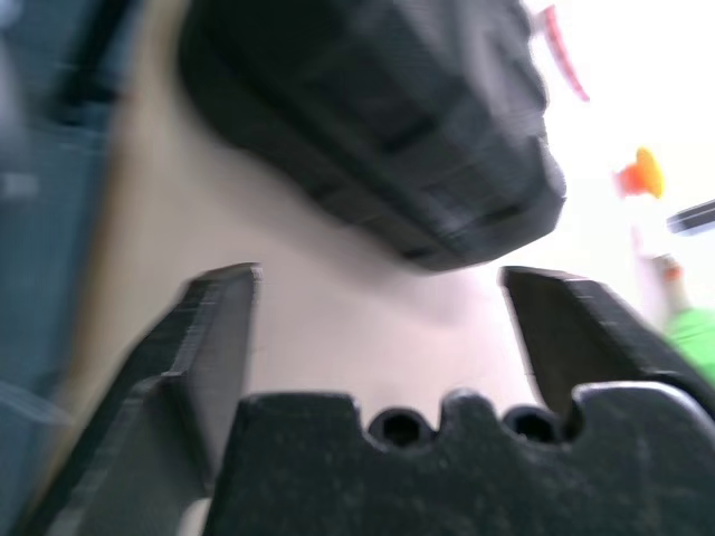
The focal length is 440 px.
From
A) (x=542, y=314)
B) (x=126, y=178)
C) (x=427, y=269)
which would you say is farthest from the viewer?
(x=427, y=269)

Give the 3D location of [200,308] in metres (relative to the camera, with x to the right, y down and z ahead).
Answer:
(-0.024, 0.007, 0.071)

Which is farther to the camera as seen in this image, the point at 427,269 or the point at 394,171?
the point at 427,269

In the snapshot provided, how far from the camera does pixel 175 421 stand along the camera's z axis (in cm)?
6.2

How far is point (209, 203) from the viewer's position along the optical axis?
0.123m

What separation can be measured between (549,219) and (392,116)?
8.0cm

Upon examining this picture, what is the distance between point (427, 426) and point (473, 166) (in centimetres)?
10.2

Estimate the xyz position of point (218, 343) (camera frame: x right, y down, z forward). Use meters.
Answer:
(-0.021, 0.013, 0.071)

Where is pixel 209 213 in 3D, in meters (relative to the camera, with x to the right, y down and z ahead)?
(-0.039, -0.014, 0.122)

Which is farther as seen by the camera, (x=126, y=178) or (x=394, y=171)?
(x=394, y=171)

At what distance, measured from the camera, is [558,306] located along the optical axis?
0.080m

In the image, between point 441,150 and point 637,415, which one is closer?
point 637,415

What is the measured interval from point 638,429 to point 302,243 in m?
0.106

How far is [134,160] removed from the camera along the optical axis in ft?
0.369

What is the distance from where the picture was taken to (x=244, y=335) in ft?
0.289

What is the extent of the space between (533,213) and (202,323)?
0.134 metres

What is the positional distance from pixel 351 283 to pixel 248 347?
0.065 metres

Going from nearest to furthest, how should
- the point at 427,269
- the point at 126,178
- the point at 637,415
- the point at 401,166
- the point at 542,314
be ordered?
the point at 637,415 < the point at 542,314 < the point at 126,178 < the point at 401,166 < the point at 427,269

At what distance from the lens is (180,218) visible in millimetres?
116

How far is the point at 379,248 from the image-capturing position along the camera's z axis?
0.563 feet

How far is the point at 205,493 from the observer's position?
7.1cm

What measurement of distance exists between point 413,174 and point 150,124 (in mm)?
79

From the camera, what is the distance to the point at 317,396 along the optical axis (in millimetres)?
55
